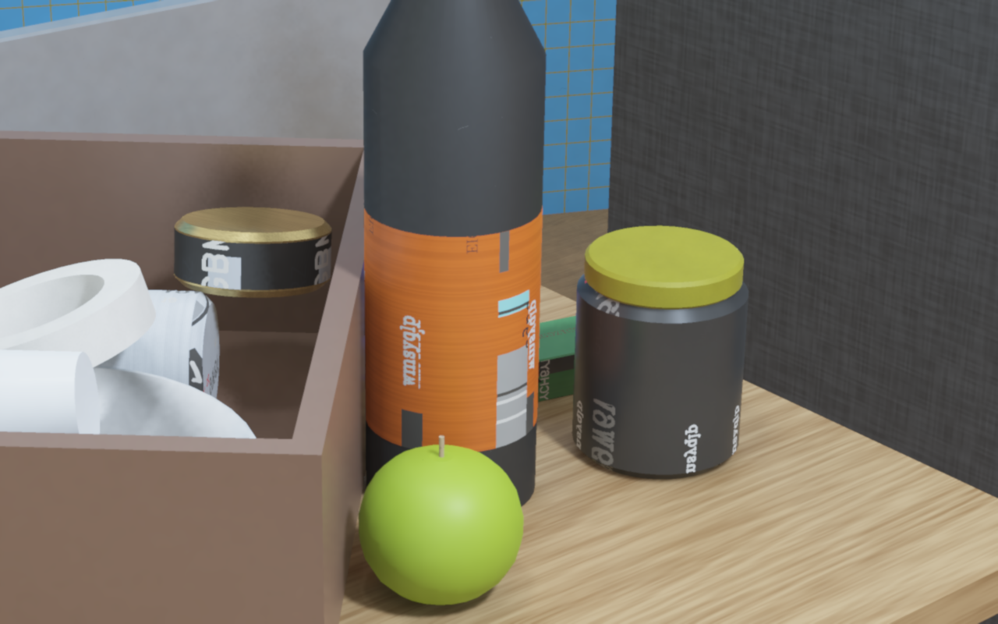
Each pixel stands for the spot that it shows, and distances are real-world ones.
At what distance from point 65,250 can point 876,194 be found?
2.006 feet

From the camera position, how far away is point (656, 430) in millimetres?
1176

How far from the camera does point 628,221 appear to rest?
186.2 cm

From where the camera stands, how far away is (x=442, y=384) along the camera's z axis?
1114mm

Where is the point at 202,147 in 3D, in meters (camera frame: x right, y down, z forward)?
(-0.170, -0.094, 1.307)

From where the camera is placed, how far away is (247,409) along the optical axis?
125.5 centimetres

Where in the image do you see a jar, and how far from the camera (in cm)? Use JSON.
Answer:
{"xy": [660, 352], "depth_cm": 115.8}

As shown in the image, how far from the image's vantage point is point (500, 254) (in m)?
1.095

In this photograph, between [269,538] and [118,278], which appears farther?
[118,278]

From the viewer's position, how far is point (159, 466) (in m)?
0.954

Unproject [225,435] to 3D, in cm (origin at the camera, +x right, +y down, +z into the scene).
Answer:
(-13.4, 6.1, 112.1)

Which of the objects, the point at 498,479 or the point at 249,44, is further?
the point at 249,44

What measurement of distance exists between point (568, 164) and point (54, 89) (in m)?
1.014

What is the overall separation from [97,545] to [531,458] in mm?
270

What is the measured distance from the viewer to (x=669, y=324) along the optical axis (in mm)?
1152

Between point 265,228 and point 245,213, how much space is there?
0.047m

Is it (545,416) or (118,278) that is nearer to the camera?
(118,278)

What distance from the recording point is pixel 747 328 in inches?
70.22
